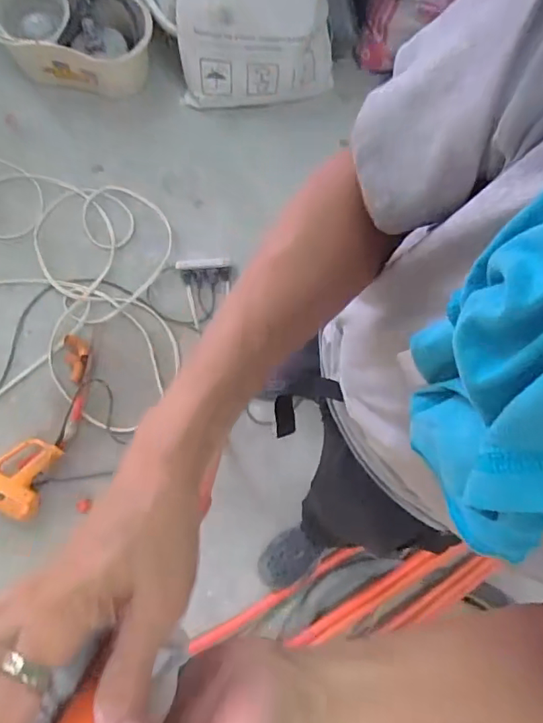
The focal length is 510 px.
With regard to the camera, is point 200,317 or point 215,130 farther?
point 215,130

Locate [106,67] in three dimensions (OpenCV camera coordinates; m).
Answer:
(-0.487, -0.870, 1.452)

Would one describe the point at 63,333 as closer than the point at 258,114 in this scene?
Yes

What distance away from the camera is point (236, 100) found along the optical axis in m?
1.596

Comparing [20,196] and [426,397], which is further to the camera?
[20,196]

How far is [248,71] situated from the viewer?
4.815ft

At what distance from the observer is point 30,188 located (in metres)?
1.511

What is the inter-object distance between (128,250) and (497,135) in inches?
55.57

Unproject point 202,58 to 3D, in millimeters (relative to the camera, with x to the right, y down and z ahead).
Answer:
(-204, -891, 1446)

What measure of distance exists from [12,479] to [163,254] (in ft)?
2.418

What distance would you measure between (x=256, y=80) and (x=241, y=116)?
0.172 m

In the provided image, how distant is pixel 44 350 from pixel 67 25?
943mm

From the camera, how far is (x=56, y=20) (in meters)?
1.450

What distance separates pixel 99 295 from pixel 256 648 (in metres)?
1.352

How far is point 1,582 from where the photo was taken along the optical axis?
1.380 meters

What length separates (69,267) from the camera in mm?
1492

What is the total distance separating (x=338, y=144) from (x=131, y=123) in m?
0.712

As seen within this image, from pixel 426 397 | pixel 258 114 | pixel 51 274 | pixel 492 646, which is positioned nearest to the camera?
pixel 426 397

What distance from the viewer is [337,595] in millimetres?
1372

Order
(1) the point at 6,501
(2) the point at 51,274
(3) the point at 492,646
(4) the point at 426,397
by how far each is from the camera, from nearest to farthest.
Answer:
(4) the point at 426,397
(3) the point at 492,646
(1) the point at 6,501
(2) the point at 51,274

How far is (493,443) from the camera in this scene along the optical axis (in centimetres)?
18.9

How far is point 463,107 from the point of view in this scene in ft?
0.819

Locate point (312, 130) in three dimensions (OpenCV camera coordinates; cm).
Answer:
(14.0, -79.7, 171.6)
